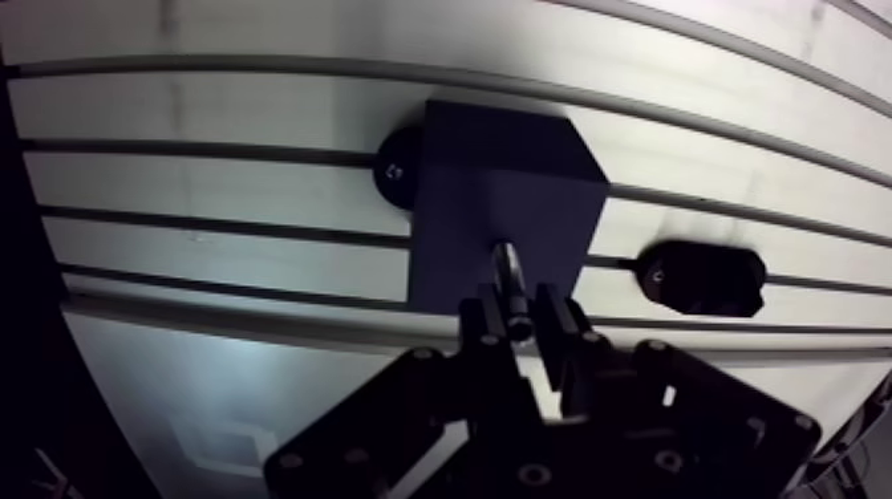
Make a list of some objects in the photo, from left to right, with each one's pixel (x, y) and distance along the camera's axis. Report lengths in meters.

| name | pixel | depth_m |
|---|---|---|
| black plastic part | [397, 162] | 0.249 |
| dark blue box | [489, 175] | 0.189 |
| black plastic part | [689, 278] | 0.286 |

